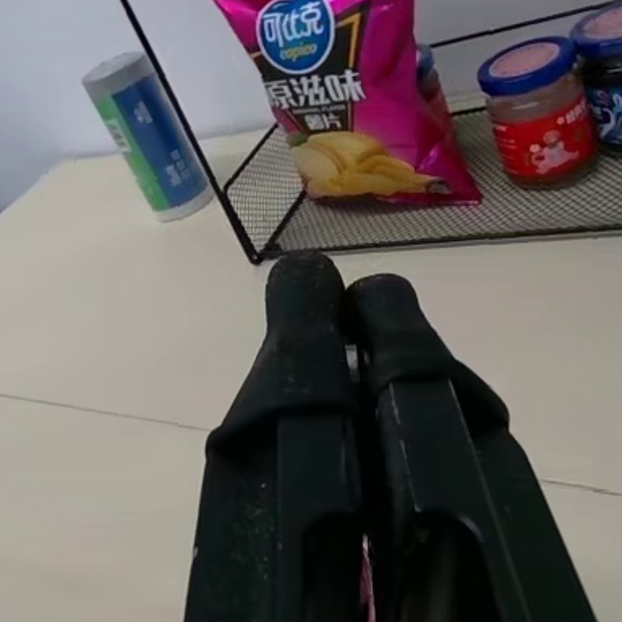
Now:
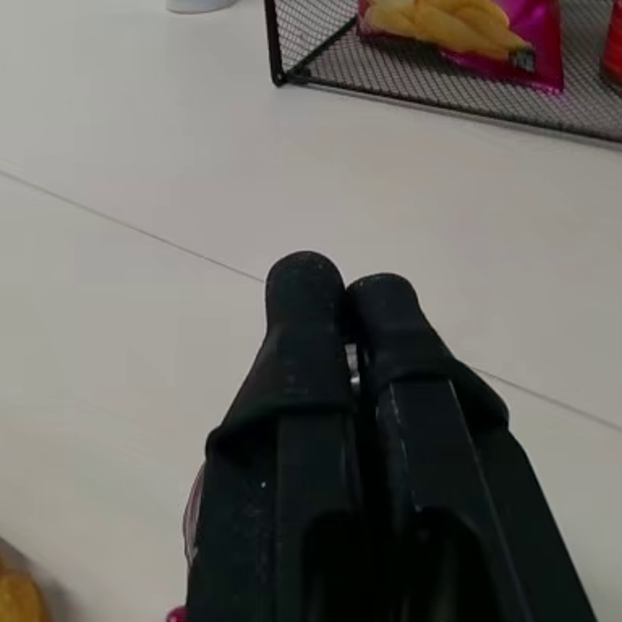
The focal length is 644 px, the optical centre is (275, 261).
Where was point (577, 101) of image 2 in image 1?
[494, 207]
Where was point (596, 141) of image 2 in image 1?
[514, 238]
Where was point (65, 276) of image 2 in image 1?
[120, 479]
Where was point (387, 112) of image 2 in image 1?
[346, 262]
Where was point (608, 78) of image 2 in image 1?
[513, 178]
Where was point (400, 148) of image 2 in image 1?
hidden
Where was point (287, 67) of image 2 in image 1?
[259, 247]
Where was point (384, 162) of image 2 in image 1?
hidden
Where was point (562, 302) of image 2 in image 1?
[506, 389]
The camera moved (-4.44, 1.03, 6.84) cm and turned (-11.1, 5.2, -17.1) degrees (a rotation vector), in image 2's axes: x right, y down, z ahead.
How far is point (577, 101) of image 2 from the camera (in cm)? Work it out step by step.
Match in image 1: (494, 207)
Lens distortion: small
With the camera's turn undone = (494, 207) rotated by (11.1, -5.2, 17.1) degrees = (460, 142)
Parallax in x = 460 - 577 = -117 px
Pixels from centre = 460 - 275 = 185 px
Depth = (focal length · move right - pixels from centre · move ahead) / parallax = (644 · (-4.44) - 185 · 6.84) / (-117) = (-2859.36 - 1265.4) / (-117) = -4124.76 / (-117) = 35.3 cm
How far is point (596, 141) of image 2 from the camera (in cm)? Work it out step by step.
Match in image 1: (514, 238)
Lens distortion: small
With the camera's turn undone = (514, 238) rotated by (11.1, -5.2, 17.1) degrees = (468, 178)
Parallax in x = 468 - 596 = -128 px
Pixels from centre = 468 - 275 = 193 px
Depth = (focal length · move right - pixels from centre · move ahead) / parallax = (644 · (-4.44) - 193 · 6.84) / (-128) = (-2859.36 - 1320.12) / (-128) = -4179.48 / (-128) = 32.7 cm
